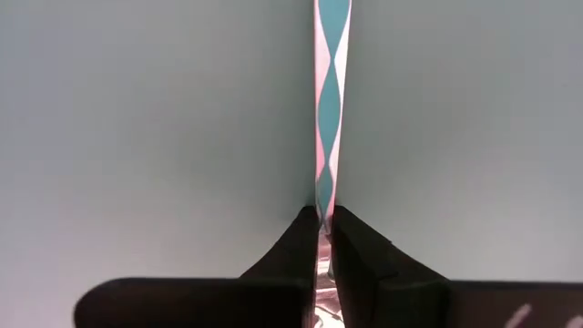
1. If I'm looking through this camera, how far away is the spot at pixel (70, 214)? Answer in centimeters. Use a full sentence.
Along the camera's viewing axis, the spot at pixel (70, 214) is 11.1 cm out.
2. What's the camera depth reading for the spot at pixel (386, 201)? Answer in centimeters. Use a full sentence.
From the viewpoint of this photo, the spot at pixel (386, 201) is 11.1 cm away.
3. How much further from the lens than the spot at pixel (255, 73) is the spot at pixel (178, 234)? Answer in centimeters. Use a full sentence.
Measured from the camera, the spot at pixel (178, 234) sits behind the spot at pixel (255, 73) by 2.4 cm.
